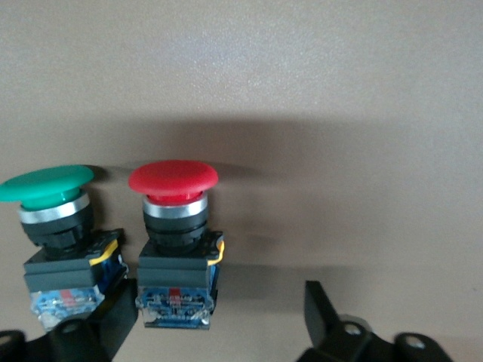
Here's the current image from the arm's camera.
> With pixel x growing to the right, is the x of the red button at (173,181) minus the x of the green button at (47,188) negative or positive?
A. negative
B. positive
B. positive
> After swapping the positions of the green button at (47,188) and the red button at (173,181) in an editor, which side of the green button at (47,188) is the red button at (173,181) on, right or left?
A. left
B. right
A. left
